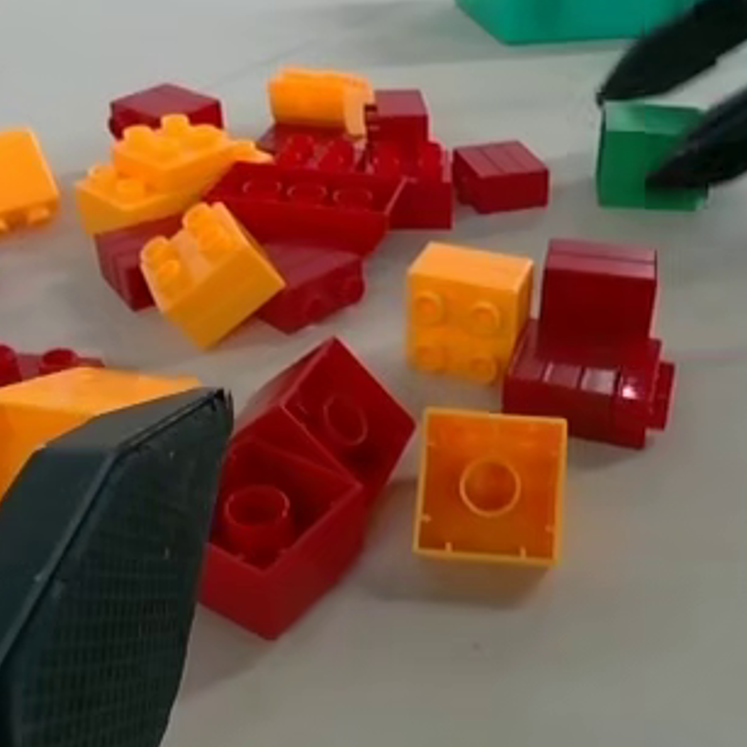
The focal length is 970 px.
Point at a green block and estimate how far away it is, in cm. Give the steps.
Pixel: (643, 132)
Opposite edges: (652, 103), (652, 208)
Span in pixels = 208 − 103 = 105 px
True span ≈ 3.8 cm
Distance from the camera = focal length × true span / span in pixels = 970 × 3.8 / 105 = 35.1 cm
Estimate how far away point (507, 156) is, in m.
0.359
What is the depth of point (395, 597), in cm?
19.8
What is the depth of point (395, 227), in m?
0.330
